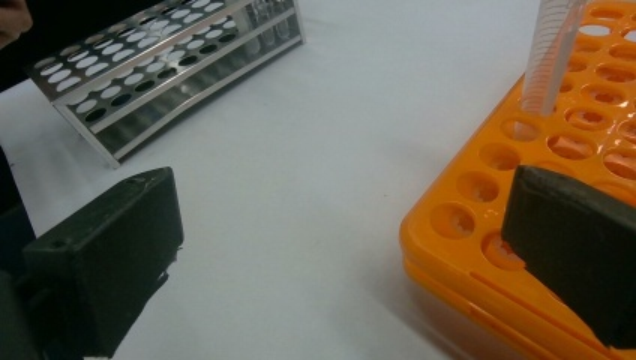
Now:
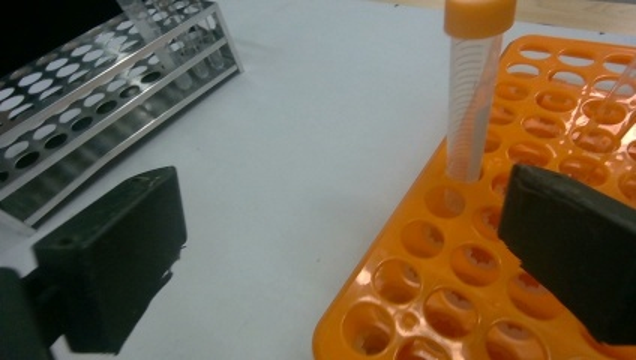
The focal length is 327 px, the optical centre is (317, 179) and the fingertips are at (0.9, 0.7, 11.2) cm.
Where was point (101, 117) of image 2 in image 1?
[162, 81]
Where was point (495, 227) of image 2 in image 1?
[570, 149]
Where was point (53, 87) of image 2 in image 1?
[123, 51]
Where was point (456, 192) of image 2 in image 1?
[531, 123]
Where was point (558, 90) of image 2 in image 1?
[632, 45]
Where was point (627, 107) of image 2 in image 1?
out of view
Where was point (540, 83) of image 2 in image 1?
[613, 39]
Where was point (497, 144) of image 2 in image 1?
[570, 87]
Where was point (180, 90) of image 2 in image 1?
[245, 56]
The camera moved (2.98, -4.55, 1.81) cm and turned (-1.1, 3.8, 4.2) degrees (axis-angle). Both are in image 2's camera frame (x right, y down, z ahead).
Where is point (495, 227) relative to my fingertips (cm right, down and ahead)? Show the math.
Match in image 1: (570, 149)
Lens distortion: small
Without the rotation = (570, 149) rotated by (1.1, -3.8, -4.2) degrees = (535, 127)
Parallax in y = 127 − 227 = -100 px
Pixels from centre = 127 − 179 = -52 px
Depth = (focal length × move down − pixels from centre × move ahead) ÷ parallax = (327 × (-4.55) − (-52) × 1.81) ÷ (-100) = (-1487.85 − (-94.12)) ÷ (-100) = -1393.73 ÷ (-100) = 13.9 cm
Right of the camera = (x − centre x) × depth ÷ focal length = (495 − 317) × 13.9 ÷ 327 = 7.6 cm
Down from the camera = (y − centre y) × depth ÷ focal length = (227 − 179) × 13.9 ÷ 327 = 2.0 cm
Offset = (right, down, depth) − fingertips = (7.6, 2.0, 13.9) − (0.9, 0.7, 11.2) = (6.7, 1.3, 2.7) cm
Between the fingers? no
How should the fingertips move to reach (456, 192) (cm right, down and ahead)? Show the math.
Match in image 1: (531, 123)
Lens distortion: small
Without the rotation = (531, 123) rotated by (1.1, -3.8, -4.2) degrees = (497, 105)
Parallax in y = 105 − 192 = -87 px
Pixels from centre = 105 − 179 = -74 px
Depth = (focal length × move down − pixels from centre × move ahead) ÷ parallax = (327 × (-4.55) − (-74) × 1.81) ÷ (-87) = (-1487.85 − (-133.94)) ÷ (-87) = -1353.91 ÷ (-87) = 15.6 cm
Right of the camera = (x − centre x) × depth ÷ focal length = (456 − 317) × 15.6 ÷ 327 = 6.6 cm
Down from the camera = (y − centre y) × depth ÷ focal length = (192 − 179) × 15.6 ÷ 327 = 0.6 cm
Offset = (right, down, depth) − fingertips = (6.6, 0.6, 15.6) − (0.9, 0.7, 11.2) = (5.7, -0.1, 4.4) cm
Between the fingers? no
